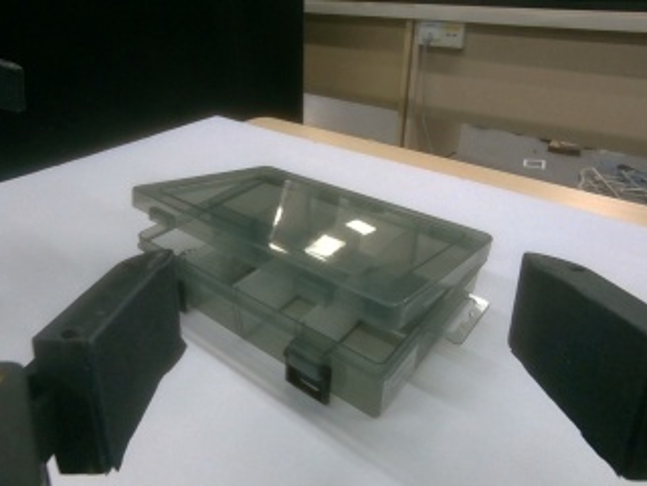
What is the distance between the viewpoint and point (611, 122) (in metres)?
1.449

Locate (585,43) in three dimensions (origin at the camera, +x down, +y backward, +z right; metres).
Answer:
(-0.612, -1.376, 0.802)

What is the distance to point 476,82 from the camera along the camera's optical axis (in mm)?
1609

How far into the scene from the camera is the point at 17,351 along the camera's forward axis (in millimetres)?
259

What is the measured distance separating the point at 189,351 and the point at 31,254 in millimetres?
189

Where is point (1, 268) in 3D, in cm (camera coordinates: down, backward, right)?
(2.0, -33.1, -25.2)

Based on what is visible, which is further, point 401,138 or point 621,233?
point 401,138

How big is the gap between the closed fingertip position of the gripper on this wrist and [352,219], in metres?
0.213

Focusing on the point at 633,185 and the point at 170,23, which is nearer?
the point at 170,23

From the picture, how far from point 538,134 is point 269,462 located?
5.468 ft

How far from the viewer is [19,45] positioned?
75.0cm

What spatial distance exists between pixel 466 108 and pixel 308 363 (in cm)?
166.0

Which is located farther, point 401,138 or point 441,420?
point 401,138

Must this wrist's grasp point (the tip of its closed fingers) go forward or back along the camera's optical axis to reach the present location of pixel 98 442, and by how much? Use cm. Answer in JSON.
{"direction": "back", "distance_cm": 4.9}

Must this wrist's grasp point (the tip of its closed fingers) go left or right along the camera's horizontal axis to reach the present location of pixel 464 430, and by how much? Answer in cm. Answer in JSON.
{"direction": "right", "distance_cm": 6.5}

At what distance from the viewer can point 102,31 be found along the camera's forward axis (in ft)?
2.829

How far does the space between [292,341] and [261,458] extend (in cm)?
5.6

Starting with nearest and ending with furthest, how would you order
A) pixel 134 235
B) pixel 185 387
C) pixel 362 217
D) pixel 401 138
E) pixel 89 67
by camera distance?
pixel 185 387 < pixel 362 217 < pixel 134 235 < pixel 89 67 < pixel 401 138

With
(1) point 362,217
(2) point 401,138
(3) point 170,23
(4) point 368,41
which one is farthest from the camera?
(2) point 401,138

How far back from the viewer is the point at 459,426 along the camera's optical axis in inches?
8.64

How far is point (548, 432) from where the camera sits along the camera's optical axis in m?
0.217

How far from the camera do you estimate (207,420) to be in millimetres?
220

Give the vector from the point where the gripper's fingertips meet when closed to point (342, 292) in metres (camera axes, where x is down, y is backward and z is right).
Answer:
(0.016, -0.084, 0.004)

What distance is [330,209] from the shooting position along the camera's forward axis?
34.9 centimetres

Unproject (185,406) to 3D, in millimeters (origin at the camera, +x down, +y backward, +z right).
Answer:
(85, -227, -73)

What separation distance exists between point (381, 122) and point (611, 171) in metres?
1.101

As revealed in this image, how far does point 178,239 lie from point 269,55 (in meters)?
1.131
